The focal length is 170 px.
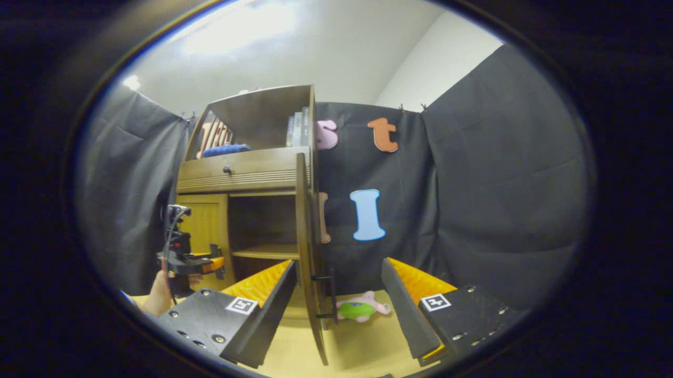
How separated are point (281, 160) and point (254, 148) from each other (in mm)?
565

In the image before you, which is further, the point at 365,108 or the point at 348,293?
the point at 365,108

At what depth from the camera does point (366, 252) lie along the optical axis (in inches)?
31.05

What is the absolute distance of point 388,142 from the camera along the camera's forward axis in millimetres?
960

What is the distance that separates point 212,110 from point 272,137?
0.44 metres

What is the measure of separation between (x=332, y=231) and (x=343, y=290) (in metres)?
0.37

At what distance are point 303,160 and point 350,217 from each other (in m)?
0.66

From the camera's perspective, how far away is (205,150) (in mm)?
484

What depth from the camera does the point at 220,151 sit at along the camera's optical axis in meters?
0.49

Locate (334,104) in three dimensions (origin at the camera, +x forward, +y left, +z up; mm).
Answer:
(1036, 20, 715)

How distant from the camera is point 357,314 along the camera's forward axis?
0.43 metres

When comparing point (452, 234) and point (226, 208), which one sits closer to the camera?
point (226, 208)

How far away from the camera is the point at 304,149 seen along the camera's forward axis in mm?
493

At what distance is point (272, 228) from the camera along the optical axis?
77.1cm

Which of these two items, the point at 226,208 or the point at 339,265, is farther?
the point at 339,265

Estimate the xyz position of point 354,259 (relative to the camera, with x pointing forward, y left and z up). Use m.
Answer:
(0.777, -0.083, -0.373)

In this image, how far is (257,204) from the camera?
767mm

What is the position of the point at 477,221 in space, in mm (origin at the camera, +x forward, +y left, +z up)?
(562, -639, -149)

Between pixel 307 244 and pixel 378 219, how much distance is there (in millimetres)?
683

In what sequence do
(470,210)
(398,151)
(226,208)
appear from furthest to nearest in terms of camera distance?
(398,151) > (470,210) > (226,208)

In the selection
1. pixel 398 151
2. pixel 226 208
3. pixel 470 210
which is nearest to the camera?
pixel 226 208

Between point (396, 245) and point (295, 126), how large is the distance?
81.8cm

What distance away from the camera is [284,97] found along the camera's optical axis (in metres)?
0.68
